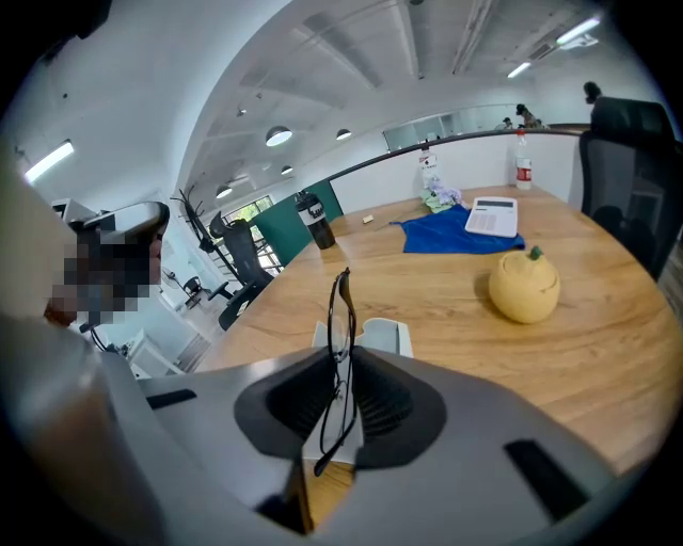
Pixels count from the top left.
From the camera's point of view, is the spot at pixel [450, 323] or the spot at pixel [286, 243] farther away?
The spot at pixel [286, 243]
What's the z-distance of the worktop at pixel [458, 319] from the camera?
0.18 m
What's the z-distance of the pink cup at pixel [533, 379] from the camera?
I can't spot any pink cup.
